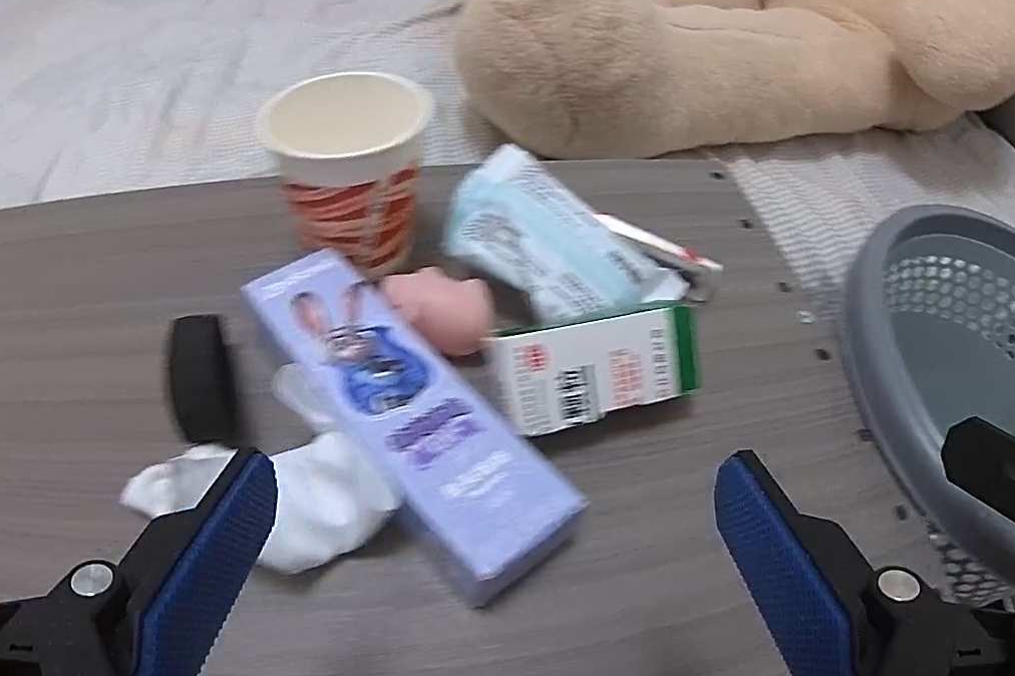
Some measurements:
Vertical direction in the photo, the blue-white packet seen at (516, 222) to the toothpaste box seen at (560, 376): down.
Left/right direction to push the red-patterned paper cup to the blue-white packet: right.
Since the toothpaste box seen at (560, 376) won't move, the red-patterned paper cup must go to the right in the image to meet it.
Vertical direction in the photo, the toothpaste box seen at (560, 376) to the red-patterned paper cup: up.
